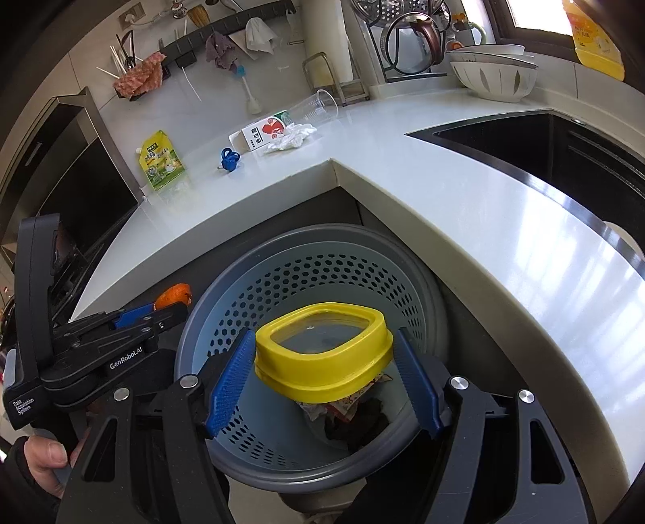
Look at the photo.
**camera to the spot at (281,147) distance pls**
Approximately 13.1 in.

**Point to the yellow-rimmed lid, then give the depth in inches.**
(322,359), 3.9 in

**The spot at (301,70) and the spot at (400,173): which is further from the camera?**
The spot at (301,70).

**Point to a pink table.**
Can't see any pink table.

